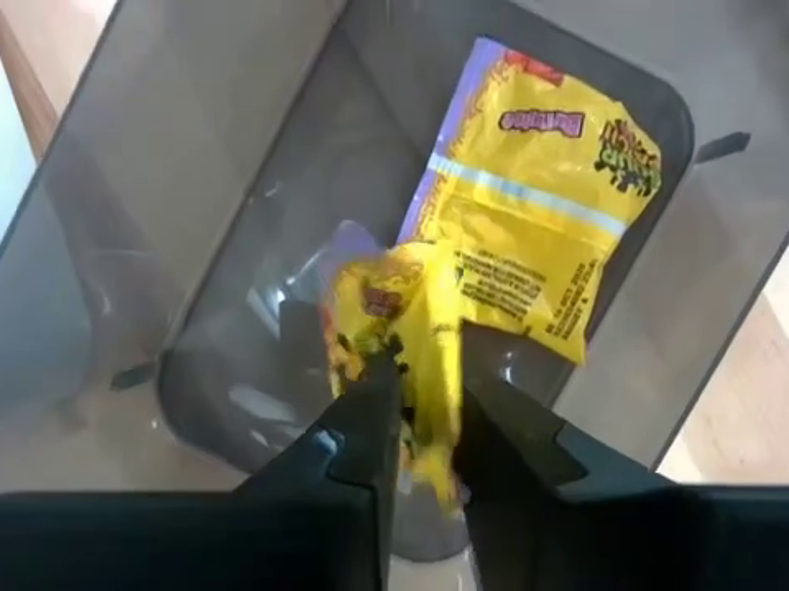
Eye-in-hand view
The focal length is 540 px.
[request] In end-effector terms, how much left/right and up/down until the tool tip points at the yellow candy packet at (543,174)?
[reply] 0.034 m to the right and 0.034 m up.
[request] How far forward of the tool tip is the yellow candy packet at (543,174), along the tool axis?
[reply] 0.057 m.
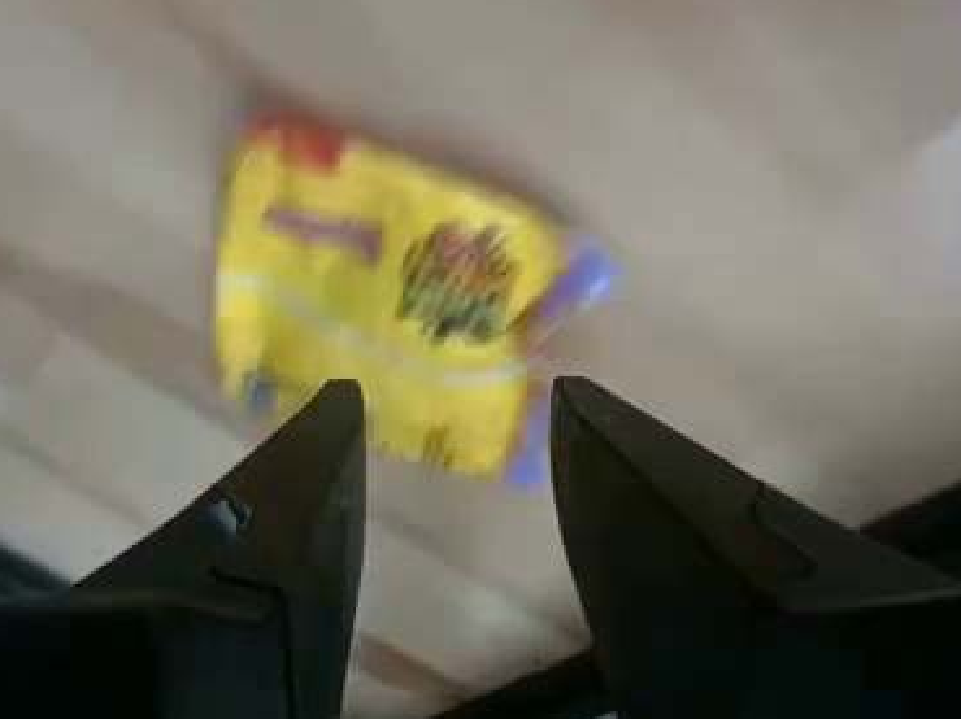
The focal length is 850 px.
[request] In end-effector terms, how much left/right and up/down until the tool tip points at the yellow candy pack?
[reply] 0.013 m to the left and 0.000 m up.
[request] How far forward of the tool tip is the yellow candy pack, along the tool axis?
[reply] 0.061 m.
